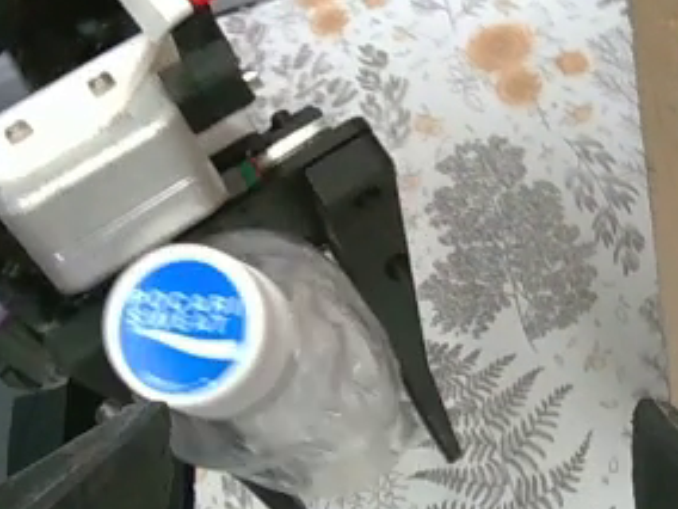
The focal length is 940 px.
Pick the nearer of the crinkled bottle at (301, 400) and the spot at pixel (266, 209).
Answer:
The crinkled bottle at (301, 400) is closer to the camera.
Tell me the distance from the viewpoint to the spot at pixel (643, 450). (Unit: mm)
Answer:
Around 138mm.
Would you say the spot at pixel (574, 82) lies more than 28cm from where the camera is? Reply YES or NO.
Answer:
YES.
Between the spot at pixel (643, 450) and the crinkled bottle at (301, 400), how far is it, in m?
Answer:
About 0.074m.
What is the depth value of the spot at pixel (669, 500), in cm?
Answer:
It's 12.2cm away.
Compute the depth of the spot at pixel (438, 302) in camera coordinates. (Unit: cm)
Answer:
Estimated at 55.9cm.
